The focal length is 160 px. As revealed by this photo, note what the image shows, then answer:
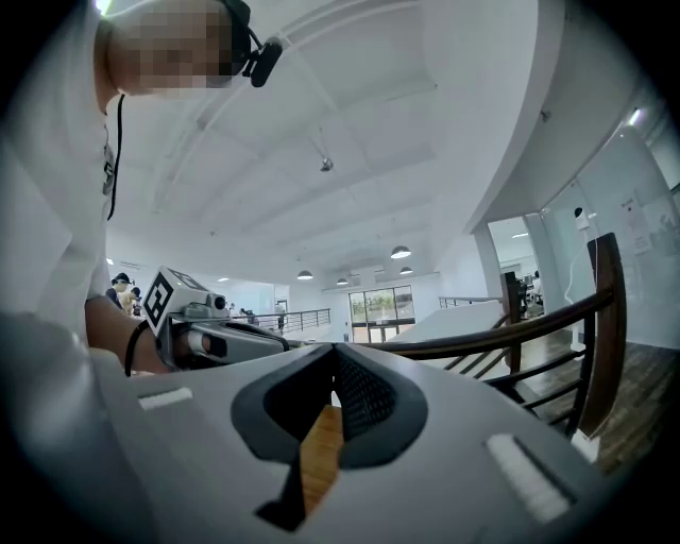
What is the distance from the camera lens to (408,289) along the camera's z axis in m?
6.746

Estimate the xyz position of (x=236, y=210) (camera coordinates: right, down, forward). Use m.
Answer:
(-2.633, -1.463, 3.644)

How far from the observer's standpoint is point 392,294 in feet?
22.832

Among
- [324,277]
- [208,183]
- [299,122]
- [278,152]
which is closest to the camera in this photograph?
[299,122]

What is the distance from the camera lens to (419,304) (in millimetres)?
6440

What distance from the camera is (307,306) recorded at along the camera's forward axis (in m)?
7.074

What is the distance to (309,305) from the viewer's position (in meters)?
7.152

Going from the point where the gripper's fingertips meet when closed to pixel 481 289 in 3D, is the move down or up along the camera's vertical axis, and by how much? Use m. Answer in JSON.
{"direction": "down", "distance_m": 0.385}

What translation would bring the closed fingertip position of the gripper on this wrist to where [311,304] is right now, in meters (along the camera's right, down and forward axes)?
(-1.183, 1.671, 7.111)

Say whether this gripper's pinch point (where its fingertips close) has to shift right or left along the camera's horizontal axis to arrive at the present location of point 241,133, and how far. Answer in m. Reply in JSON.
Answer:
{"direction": "left", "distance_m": 1.470}

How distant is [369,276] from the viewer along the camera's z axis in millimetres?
6995

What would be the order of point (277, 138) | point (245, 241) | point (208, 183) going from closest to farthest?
1. point (277, 138)
2. point (208, 183)
3. point (245, 241)

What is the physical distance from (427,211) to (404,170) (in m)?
1.986

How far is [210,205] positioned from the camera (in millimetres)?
3221

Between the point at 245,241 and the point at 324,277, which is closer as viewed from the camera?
the point at 245,241

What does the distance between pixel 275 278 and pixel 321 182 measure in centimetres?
430.8

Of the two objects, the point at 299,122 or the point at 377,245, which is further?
the point at 377,245

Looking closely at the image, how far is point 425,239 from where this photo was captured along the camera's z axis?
5.936m

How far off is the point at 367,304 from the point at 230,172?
6901 millimetres

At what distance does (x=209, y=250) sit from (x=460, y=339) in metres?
6.246

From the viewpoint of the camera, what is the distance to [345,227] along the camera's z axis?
5.046 meters

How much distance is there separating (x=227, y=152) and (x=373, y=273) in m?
6.389

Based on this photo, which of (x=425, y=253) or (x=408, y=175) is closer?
(x=408, y=175)

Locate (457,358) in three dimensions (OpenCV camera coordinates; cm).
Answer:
(147.9, 113.2, 154.7)

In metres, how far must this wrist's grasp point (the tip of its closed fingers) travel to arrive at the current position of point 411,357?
0.697

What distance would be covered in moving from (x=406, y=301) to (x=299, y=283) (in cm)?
486.3

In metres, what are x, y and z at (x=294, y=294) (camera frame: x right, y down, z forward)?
(-1.886, 1.226, 6.866)
